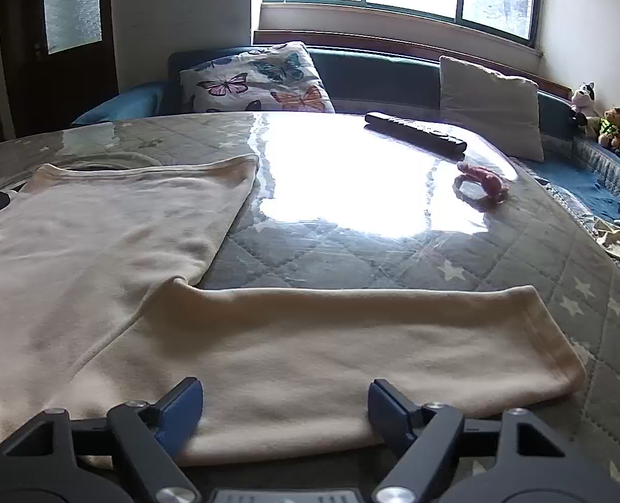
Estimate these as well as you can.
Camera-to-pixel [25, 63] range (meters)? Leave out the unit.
1.741

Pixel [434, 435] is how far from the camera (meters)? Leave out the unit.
0.075

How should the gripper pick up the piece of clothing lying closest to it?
Pinch a fold of the fabric gently and lift slowly so it doesn't snag or drag other things along.

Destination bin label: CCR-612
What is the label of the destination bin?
CCR-612

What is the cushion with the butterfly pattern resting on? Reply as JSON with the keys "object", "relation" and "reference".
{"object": "butterfly cushion", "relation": "on", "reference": "sofa"}

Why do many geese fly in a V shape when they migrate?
Flying in a V lets each bird save energy by using the rising air from the wings of the bird ahead.

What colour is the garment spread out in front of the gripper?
Light beige

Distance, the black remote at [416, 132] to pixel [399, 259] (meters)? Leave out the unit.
0.323

